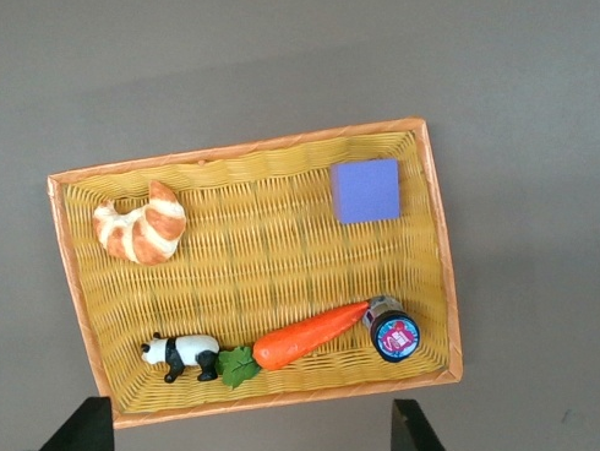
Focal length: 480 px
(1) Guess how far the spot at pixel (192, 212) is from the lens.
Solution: 54.4 centimetres
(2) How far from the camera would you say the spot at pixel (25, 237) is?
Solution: 54.3 centimetres
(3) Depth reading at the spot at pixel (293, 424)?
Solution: 57.0 centimetres
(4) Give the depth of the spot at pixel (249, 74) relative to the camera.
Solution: 53.6 centimetres
